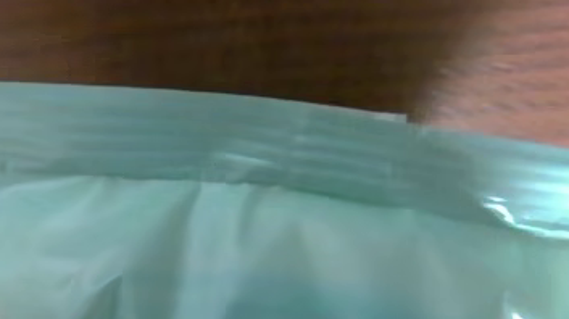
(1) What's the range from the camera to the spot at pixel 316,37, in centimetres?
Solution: Around 8.2cm
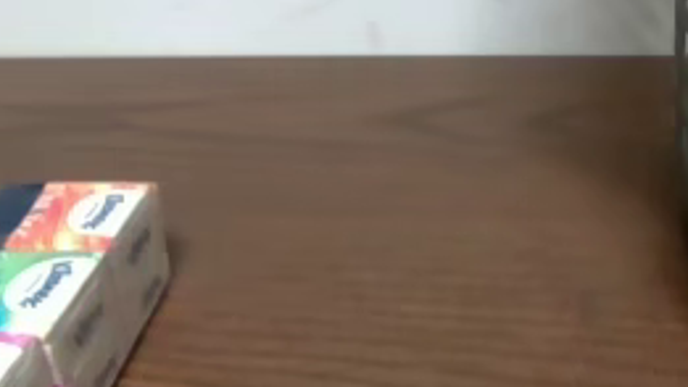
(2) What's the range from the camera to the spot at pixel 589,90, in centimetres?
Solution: Around 55.5cm
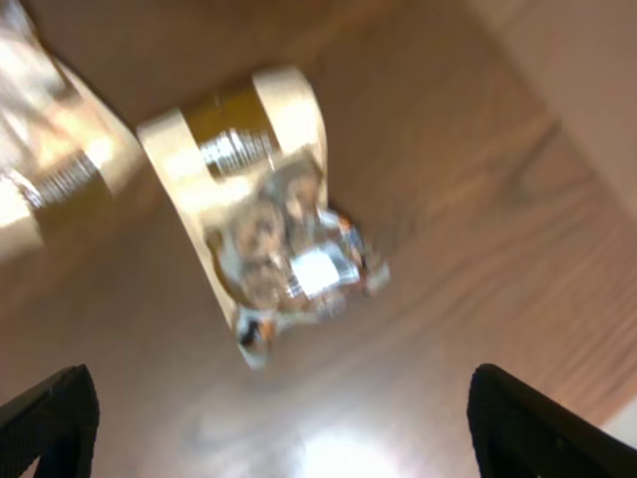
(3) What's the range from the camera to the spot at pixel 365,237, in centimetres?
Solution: Around 41.3cm
